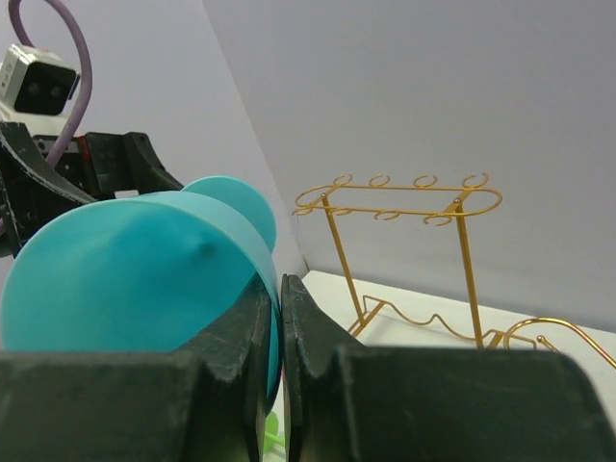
the surface at (55,19) depth from viewpoint (metres): 0.607
the surface at (521,317) z distance from camera (metres): 0.800
depth to the surface at (608,324) (metres): 0.721
the surface at (173,320) z distance from camera (metres): 0.154
the surface at (259,318) z distance from camera (metres): 0.102
depth of the surface at (465,175) (metres): 0.725
the surface at (302,106) observed depth (metres): 0.848
Euclidean the surface at (173,320)–the surface at (608,324) (metres): 0.801
